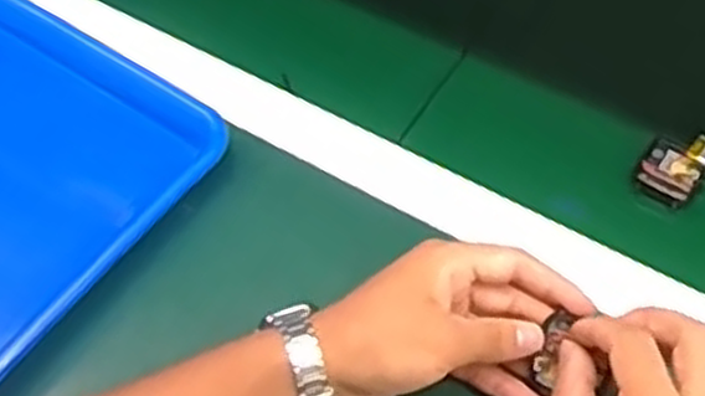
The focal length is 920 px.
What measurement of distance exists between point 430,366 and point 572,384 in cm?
6.5

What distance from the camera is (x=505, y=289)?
46.9cm

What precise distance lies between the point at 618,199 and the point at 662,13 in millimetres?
311

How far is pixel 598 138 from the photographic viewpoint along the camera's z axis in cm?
57.7

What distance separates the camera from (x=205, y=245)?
1.860 feet

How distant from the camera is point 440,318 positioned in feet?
1.426

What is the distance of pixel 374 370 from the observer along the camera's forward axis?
43.5cm

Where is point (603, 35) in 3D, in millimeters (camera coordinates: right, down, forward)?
(226, -148, 839)

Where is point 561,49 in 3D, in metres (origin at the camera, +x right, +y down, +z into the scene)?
(0.193, -0.139, 0.859)

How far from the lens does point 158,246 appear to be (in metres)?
0.553

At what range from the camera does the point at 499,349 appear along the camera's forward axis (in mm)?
458

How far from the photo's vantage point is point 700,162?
1.861 feet

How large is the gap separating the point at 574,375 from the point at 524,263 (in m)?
0.058

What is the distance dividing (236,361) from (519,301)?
0.145 metres

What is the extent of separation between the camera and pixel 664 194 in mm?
560

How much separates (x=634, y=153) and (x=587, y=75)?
0.310 m

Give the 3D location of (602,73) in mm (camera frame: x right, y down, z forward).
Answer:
(231, -116, 861)
